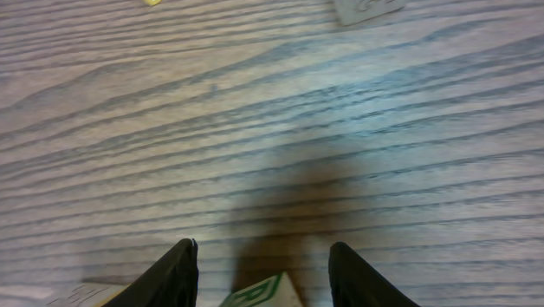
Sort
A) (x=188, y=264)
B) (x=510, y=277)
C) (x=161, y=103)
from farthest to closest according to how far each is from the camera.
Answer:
(x=161, y=103) > (x=510, y=277) > (x=188, y=264)

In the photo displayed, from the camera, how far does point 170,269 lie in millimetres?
73

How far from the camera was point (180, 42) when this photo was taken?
144 millimetres

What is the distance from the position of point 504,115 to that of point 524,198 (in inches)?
1.34

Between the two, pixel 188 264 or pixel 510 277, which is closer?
pixel 188 264

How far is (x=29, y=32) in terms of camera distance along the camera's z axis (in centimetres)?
16.2

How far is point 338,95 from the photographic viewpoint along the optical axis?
0.13 metres

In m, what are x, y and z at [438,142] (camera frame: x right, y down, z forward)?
(0.071, -0.005, 0.120)

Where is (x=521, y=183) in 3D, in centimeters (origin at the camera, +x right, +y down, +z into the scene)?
(10.1, 1.2, 11.3)

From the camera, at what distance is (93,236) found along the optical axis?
0.482 ft

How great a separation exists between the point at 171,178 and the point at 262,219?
2.00 inches

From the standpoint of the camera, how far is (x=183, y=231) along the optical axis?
0.452 ft

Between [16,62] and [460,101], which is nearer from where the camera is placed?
[460,101]

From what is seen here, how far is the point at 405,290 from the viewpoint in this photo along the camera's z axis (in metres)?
0.12

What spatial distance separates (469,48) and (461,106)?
25mm

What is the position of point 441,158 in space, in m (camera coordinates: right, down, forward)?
(0.072, 0.002, 0.119)

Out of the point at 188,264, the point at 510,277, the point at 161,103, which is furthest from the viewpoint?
the point at 161,103

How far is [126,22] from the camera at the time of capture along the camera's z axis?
0.495 feet

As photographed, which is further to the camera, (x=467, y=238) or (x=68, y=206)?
(x=68, y=206)

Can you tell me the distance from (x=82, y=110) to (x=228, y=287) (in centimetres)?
12.2

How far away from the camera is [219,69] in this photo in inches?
5.49

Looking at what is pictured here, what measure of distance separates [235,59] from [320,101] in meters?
0.05

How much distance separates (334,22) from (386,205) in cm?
8.6
